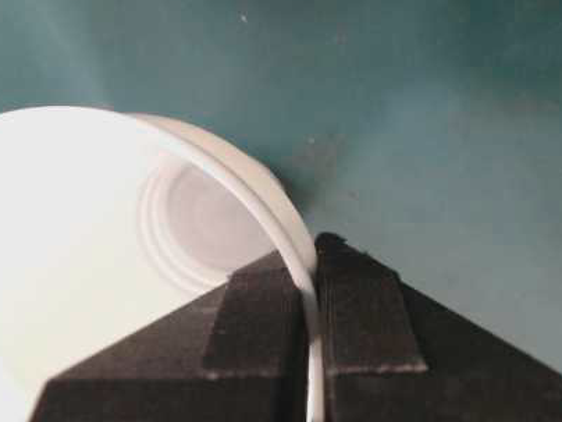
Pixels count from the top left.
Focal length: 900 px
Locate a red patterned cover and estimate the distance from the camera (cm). I can't spot any red patterned cover.
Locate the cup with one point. (74, 293)
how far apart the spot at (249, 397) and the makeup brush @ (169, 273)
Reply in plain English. There isn't a makeup brush in this view.
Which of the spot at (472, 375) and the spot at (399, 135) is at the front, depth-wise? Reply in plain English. I'd say the spot at (472, 375).
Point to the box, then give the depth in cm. I can't tell, because I don't see any box.
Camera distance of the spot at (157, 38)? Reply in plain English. 22.1 centimetres, roughly.
